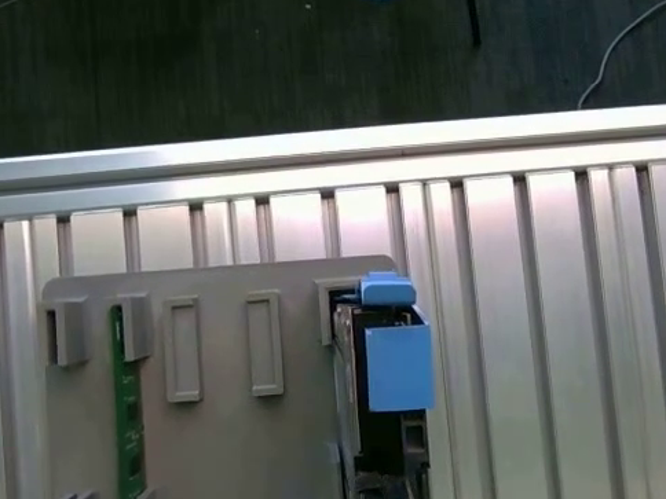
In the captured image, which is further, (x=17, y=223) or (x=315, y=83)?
(x=315, y=83)

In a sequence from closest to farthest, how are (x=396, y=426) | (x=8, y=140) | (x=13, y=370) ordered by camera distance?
1. (x=396, y=426)
2. (x=13, y=370)
3. (x=8, y=140)

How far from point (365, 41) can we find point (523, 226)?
98.9cm

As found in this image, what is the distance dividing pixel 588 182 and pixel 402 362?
0.779 feet

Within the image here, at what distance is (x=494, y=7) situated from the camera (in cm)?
123.6

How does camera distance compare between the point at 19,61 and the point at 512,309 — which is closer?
the point at 512,309

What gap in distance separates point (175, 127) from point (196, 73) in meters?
0.128

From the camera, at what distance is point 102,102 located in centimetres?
119.2

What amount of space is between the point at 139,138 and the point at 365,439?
1.143 meters

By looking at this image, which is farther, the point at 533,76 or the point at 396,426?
the point at 533,76

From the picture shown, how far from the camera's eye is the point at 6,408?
0.317m

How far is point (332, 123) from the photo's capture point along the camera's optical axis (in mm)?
1198

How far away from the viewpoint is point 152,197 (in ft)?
1.084

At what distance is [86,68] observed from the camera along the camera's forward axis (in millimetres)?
1199

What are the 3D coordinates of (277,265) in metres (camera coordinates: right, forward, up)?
(-0.032, 0.320, -0.010)

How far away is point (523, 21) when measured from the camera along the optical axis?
1.234 metres

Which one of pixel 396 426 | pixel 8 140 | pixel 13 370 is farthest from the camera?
pixel 8 140

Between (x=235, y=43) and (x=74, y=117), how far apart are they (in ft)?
1.254

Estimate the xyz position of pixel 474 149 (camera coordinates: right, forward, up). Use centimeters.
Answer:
(8.9, 34.2, 6.3)

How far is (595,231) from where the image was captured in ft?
1.102

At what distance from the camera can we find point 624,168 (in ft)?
1.109

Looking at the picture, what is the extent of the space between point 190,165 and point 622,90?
3.945ft

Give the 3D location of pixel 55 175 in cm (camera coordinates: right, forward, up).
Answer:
(-16.6, 33.0, 4.4)
